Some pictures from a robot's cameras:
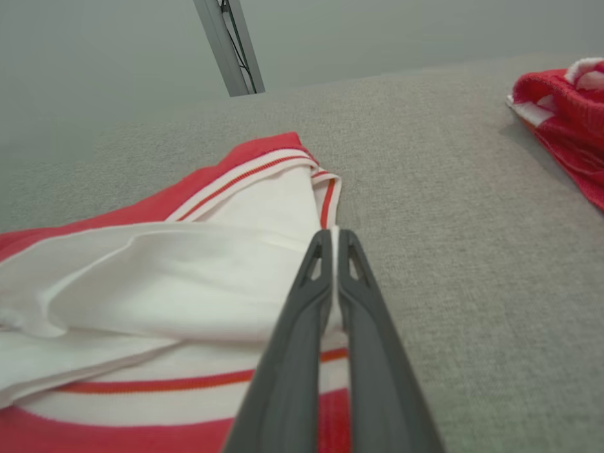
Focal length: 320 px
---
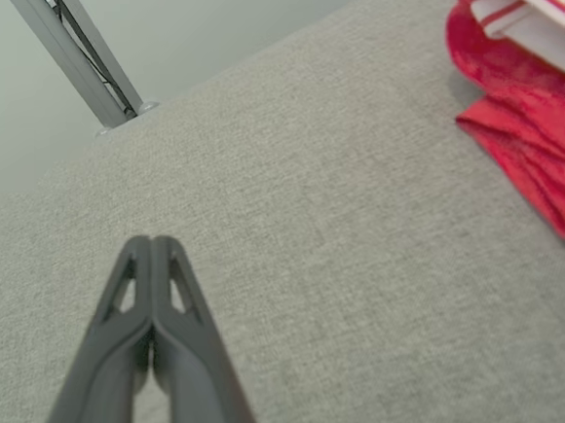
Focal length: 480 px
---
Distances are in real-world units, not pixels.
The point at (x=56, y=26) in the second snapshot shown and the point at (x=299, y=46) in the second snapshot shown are 41.0 cm apart.
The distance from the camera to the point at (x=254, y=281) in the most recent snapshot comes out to 19.9 cm.
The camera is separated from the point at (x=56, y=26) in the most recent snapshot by 59.2 cm.
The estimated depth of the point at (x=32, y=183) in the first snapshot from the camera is 27.1 cm.
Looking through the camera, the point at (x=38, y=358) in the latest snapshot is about 20.8 cm away.
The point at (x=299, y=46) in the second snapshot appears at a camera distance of 35.3 cm.
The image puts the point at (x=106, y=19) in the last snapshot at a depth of 60.2 cm.
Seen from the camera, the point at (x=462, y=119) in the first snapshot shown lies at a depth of 20.7 cm.
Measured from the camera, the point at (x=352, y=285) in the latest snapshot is 18.5 cm away.
